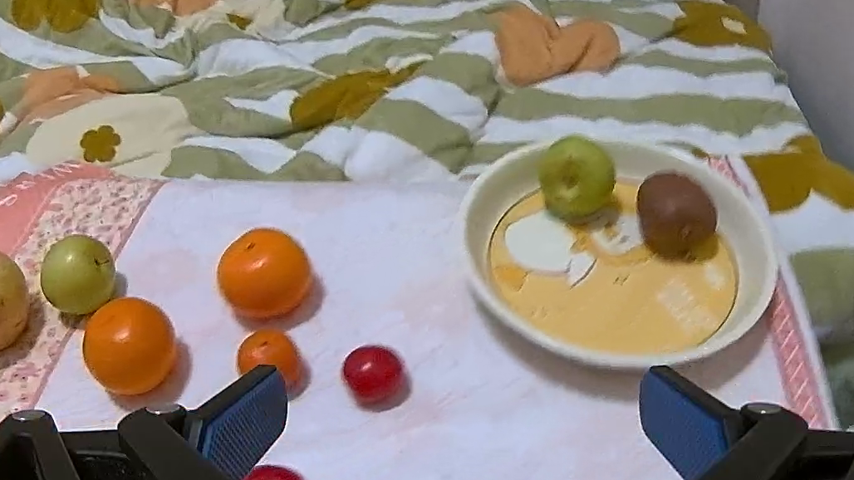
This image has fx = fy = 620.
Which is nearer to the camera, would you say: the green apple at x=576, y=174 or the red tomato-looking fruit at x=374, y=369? The red tomato-looking fruit.
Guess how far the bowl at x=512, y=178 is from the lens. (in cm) 42.3 cm.
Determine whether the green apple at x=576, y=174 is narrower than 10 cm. Yes.
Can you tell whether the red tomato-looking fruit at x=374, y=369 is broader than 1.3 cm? Yes.
